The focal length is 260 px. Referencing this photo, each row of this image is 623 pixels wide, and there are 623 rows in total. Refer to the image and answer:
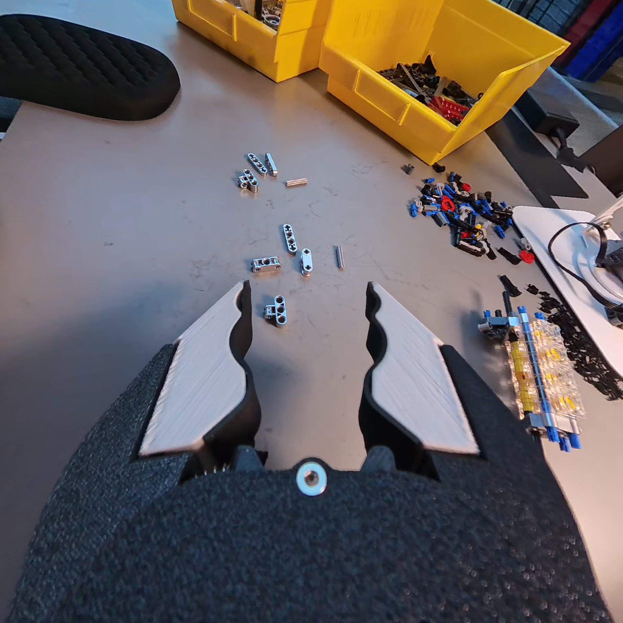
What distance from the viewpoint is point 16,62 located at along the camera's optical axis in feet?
0.760

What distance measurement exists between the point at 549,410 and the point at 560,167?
18.19 inches

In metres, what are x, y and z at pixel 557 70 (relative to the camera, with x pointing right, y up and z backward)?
(3.198, 3.127, -3.392)

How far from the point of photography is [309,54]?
1.180 ft

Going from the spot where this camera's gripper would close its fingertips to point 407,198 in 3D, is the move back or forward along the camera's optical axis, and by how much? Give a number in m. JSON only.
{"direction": "forward", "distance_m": 0.142}

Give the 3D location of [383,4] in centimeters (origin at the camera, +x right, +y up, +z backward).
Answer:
(9.5, 40.3, -34.3)

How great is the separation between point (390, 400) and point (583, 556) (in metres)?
0.041

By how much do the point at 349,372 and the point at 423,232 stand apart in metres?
0.177

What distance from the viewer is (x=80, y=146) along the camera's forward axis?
0.229 meters

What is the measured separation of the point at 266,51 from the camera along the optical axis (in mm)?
318

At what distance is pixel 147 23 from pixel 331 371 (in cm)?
52.2

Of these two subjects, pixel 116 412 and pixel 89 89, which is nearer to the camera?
pixel 116 412

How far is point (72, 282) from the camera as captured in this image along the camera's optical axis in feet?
0.568

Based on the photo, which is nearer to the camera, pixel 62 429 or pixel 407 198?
pixel 62 429

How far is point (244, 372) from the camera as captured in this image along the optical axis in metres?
0.078

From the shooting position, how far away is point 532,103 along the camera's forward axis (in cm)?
46.7

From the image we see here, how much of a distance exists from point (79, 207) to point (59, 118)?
0.116m

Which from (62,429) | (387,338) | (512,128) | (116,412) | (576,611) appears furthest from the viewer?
(512,128)

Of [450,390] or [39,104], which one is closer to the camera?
[450,390]

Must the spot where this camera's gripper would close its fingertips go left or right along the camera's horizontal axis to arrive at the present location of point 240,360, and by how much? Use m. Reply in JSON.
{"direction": "left", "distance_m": 0.026}

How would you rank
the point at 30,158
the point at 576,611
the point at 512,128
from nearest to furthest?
the point at 576,611 < the point at 30,158 < the point at 512,128

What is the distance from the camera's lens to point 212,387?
0.248 ft

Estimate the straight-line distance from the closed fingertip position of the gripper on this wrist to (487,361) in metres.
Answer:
0.166

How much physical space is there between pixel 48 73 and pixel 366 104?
1.063 feet

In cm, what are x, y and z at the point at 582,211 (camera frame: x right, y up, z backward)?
(37.1, 13.6, -35.7)

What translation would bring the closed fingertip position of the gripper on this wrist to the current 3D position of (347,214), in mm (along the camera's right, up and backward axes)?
(36, 83, -109)

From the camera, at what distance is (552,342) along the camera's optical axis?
0.595ft
